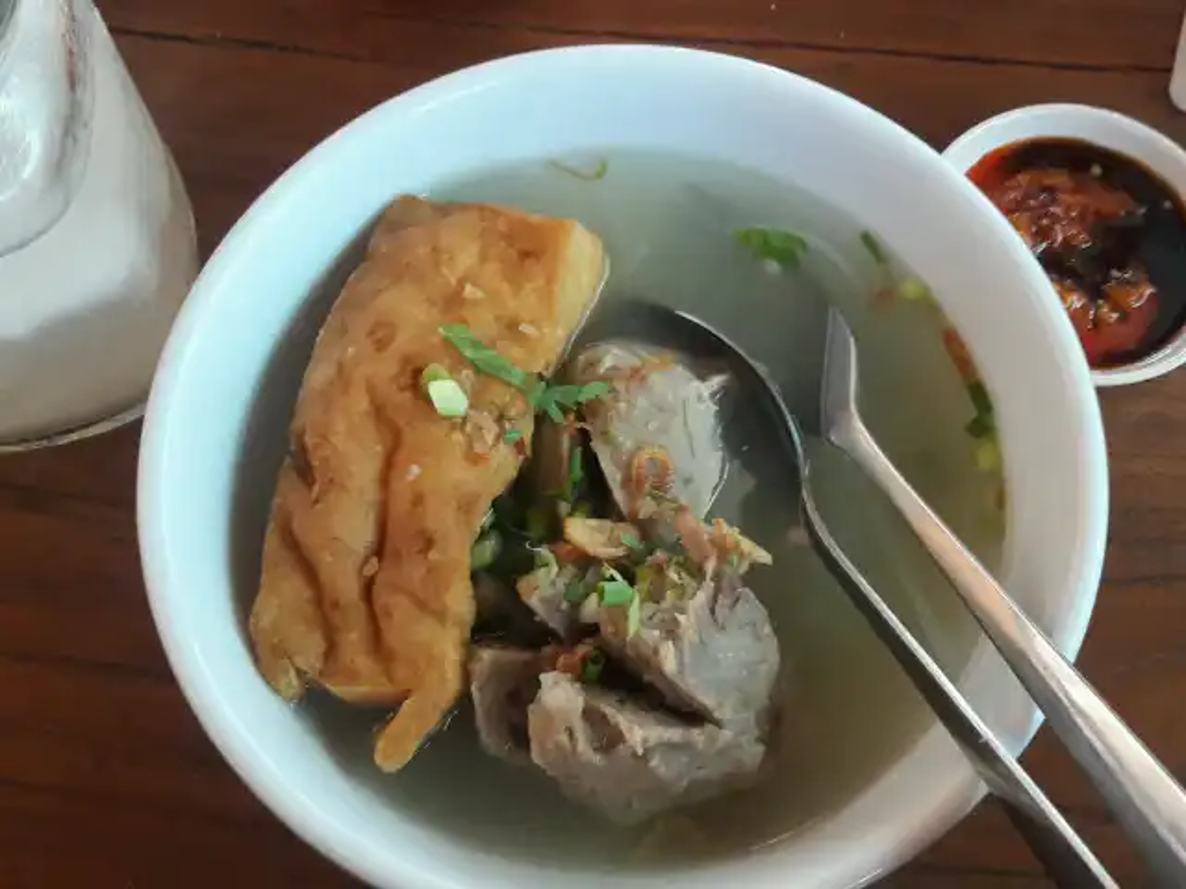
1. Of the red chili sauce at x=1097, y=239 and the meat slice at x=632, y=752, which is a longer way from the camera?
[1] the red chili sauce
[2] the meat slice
[1]
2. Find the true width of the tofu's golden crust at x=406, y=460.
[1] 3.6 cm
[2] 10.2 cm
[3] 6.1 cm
[1]
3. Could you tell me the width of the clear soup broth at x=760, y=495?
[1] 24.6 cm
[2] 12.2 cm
[2]
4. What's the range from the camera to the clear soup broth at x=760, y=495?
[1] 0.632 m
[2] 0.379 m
[2]
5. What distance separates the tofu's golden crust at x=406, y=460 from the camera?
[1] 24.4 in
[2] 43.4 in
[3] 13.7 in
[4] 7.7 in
[3]
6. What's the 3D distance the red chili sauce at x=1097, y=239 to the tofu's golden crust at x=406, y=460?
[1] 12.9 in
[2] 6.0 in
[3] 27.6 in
[2]
